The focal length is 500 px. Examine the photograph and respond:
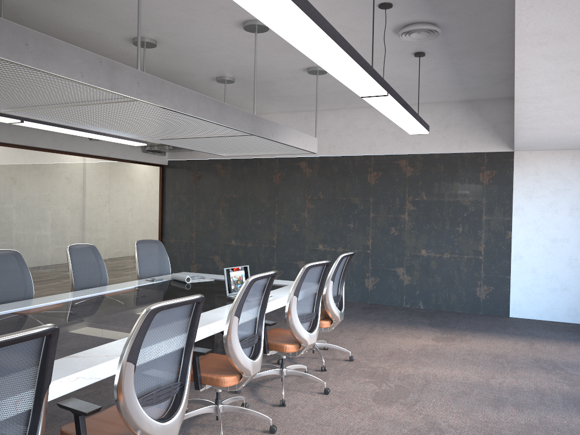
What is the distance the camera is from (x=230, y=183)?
9.71 meters

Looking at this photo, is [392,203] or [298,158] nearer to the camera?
[392,203]

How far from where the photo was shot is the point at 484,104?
784 centimetres

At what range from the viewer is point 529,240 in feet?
24.9

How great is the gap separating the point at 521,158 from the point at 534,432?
4.97m

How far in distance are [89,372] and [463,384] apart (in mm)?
3441

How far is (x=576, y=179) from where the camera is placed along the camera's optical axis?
7335 mm

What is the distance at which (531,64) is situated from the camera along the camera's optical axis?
3.19 meters

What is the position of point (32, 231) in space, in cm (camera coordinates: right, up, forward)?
(-390, -22, 759)

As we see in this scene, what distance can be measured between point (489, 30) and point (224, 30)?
2579 millimetres

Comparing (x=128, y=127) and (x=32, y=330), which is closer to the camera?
(x=32, y=330)

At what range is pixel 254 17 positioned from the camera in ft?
15.2

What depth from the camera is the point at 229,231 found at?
31.9 ft

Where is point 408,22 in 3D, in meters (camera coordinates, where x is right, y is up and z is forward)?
(1.11, 1.81, 4.69)

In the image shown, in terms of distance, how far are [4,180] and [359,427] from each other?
6106 millimetres

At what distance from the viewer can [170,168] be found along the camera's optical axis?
1028 cm

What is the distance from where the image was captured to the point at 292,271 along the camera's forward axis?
920 centimetres

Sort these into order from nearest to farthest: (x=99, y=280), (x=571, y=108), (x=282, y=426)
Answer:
1. (x=282, y=426)
2. (x=571, y=108)
3. (x=99, y=280)

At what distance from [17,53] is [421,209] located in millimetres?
6767

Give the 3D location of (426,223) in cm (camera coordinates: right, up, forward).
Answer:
(224, -10, 821)

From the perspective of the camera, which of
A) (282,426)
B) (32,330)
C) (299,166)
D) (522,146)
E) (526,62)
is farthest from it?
(299,166)

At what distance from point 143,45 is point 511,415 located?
4947mm

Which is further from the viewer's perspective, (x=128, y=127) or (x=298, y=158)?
(x=298, y=158)
